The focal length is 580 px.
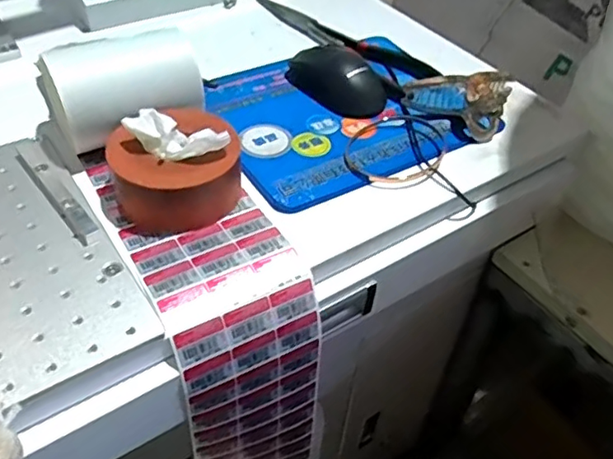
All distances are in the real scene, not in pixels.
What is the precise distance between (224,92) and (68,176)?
0.180 m

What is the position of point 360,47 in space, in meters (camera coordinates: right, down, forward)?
(0.058, -0.197, 0.627)

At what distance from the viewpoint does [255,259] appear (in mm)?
416

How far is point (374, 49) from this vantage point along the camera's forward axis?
62.9 cm

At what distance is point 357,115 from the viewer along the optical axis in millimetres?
554

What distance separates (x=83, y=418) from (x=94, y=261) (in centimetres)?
10.5

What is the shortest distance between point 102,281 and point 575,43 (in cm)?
76.4

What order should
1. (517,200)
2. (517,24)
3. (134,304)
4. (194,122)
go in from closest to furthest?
(134,304), (194,122), (517,200), (517,24)

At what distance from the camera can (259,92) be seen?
57.2 centimetres

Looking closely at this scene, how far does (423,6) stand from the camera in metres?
1.252

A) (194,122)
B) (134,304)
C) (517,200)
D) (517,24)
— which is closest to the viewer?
(134,304)

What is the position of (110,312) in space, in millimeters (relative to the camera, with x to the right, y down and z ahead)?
(-127, 54, 378)

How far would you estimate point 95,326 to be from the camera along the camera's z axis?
1.211 ft

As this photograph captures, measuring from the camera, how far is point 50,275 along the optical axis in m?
0.397

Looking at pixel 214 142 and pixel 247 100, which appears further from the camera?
pixel 247 100

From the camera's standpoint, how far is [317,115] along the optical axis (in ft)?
1.799

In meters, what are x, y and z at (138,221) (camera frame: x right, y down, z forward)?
(-0.125, -0.006, 0.436)

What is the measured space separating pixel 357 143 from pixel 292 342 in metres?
0.194

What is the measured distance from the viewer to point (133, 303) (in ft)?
1.256

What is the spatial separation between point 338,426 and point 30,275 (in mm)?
445

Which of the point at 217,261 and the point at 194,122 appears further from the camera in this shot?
the point at 194,122

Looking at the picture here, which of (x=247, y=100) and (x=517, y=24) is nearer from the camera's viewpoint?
(x=247, y=100)

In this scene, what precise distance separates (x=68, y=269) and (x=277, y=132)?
0.220 m
